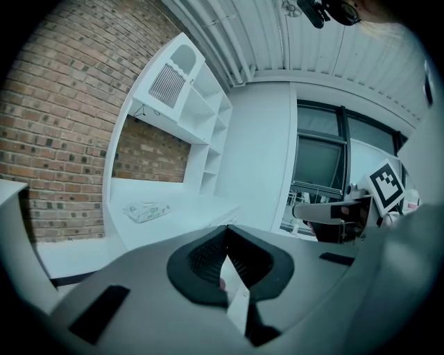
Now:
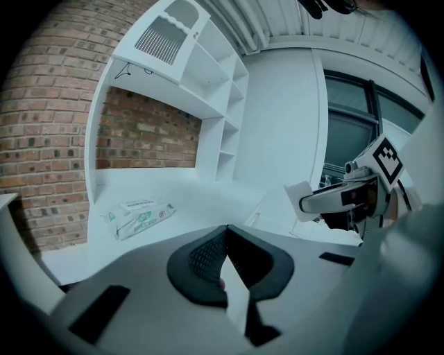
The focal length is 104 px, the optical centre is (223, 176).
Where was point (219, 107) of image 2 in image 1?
[205, 137]
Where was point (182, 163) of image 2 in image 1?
[173, 178]
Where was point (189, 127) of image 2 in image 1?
[180, 150]
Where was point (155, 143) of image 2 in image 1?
[153, 161]
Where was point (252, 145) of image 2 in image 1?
[232, 166]
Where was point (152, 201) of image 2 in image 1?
[157, 202]
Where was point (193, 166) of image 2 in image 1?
[182, 181]
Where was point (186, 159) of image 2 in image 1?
[176, 175]
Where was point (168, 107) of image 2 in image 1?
[166, 133]
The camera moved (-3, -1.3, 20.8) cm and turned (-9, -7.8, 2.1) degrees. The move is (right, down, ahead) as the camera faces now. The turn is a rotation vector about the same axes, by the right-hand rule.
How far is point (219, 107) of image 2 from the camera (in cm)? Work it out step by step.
Same point in image 1: (205, 137)
Lens distortion: too large to triangulate
Estimated depth ~ 68.9 cm
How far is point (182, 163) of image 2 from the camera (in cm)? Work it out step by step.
Same point in image 1: (173, 178)
Lens distortion: small
Without the rotation = (173, 178) rotated by (9, 7.8, -2.1) degrees = (189, 163)
Parallax in x = 189 - 182 = 7 px, too small to triangulate
Estimated depth ~ 84.8 cm
